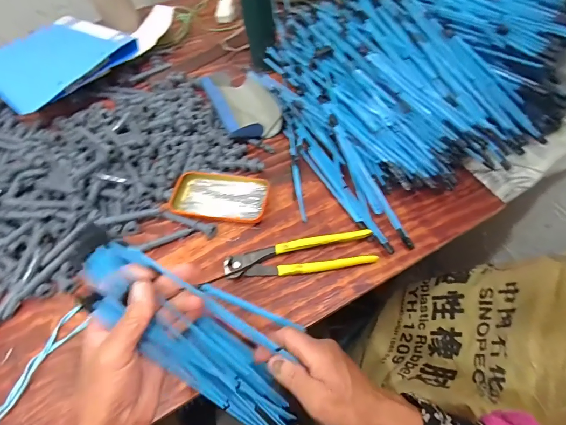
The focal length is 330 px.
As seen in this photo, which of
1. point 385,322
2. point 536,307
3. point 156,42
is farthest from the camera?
point 385,322

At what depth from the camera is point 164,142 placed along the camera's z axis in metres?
0.584

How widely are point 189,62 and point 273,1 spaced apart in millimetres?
236

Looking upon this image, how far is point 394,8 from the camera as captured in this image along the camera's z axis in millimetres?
515

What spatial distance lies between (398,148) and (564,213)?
43.4 cm

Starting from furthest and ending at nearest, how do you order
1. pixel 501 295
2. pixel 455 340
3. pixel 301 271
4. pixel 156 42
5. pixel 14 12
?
pixel 14 12 > pixel 156 42 > pixel 455 340 > pixel 501 295 > pixel 301 271

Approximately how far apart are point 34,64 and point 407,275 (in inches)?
44.62

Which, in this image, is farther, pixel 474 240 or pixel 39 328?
pixel 474 240

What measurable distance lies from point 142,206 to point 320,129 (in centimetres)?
30.6

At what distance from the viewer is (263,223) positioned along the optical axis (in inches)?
20.13

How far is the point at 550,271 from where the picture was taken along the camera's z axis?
527 millimetres

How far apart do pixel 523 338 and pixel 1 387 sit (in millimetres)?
728

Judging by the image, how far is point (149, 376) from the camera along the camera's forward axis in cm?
29.9

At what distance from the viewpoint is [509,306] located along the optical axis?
57.0cm

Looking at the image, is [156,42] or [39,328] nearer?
[39,328]

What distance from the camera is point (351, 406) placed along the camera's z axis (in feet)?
0.980

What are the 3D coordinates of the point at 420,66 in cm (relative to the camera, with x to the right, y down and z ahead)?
(21.1, -22.3, 49.2)

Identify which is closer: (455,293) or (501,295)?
(501,295)

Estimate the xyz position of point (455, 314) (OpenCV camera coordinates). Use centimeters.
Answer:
(37.2, 21.7, 68.4)

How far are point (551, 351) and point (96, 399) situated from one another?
0.549 meters

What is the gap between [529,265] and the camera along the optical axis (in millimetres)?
581

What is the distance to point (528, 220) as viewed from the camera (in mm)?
745

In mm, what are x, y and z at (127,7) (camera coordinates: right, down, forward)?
(-381, -508, 838)
